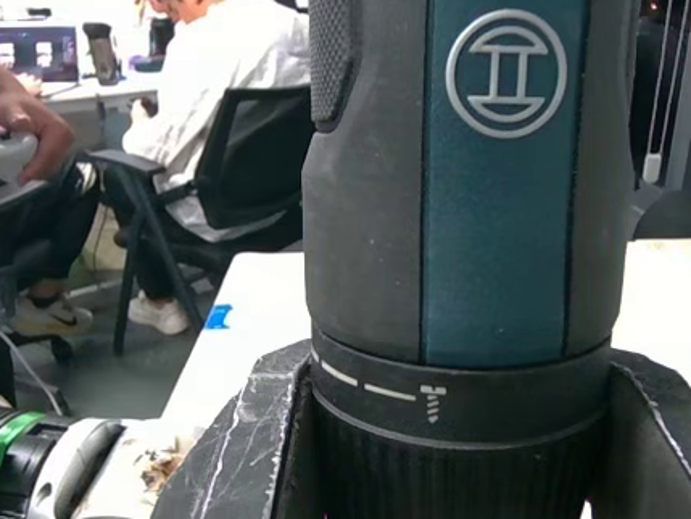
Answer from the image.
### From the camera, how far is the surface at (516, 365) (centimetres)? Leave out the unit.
6.7

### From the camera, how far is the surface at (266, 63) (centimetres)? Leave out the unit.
150.4

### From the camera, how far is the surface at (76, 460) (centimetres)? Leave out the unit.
21.9

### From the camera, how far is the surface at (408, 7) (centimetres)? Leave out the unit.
6.3

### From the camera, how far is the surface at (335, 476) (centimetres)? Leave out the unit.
7.9

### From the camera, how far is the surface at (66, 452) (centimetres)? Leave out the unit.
22.0

